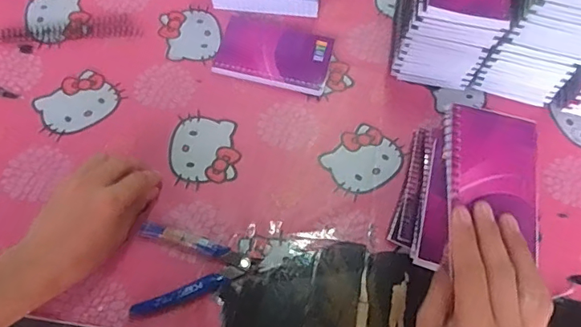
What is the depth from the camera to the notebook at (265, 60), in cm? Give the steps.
Edges: (221, 40), (329, 65)
Actual size across the view ≈ 13.0 cm
Size in pixels = √((329 - 221)² + (65 - 40)²) = 111 px
Focal length ≈ 490 px
Distance from the camera = focal length × actual size / size in pixels = 490 × 13.0 / 111 = 57.4 cm
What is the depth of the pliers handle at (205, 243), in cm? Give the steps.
Edges: (141, 226), (252, 264)
Actual size across the view ≈ 11.2 cm
Size in pixels = √((252 - 141)² + (264 - 226)²) = 117 px
Distance from the camera = focal length × actual size / size in pixels = 490 × 11.2 / 117 = 46.9 cm
